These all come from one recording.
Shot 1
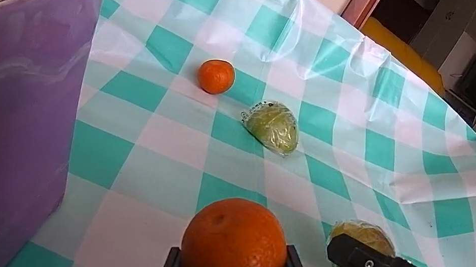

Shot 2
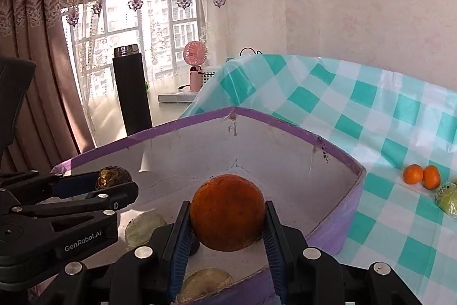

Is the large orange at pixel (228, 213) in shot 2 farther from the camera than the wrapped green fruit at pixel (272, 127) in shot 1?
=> No.
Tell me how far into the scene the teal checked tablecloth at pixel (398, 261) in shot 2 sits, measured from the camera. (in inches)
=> 8.7 inches.
